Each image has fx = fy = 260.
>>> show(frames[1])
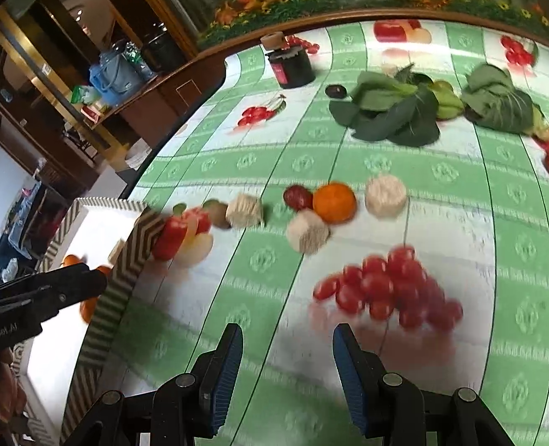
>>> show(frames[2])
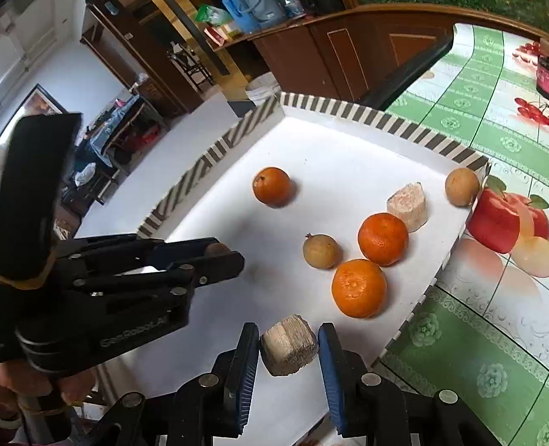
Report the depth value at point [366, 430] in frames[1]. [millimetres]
52 millimetres.
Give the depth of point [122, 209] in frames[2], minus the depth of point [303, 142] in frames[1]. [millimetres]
2220 millimetres.
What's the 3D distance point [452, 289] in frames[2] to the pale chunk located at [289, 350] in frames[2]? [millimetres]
112 millimetres.
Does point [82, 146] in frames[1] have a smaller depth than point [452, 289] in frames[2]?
No.
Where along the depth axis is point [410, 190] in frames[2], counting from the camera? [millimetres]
160 millimetres.
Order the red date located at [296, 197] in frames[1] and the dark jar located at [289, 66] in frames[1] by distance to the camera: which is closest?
The red date.
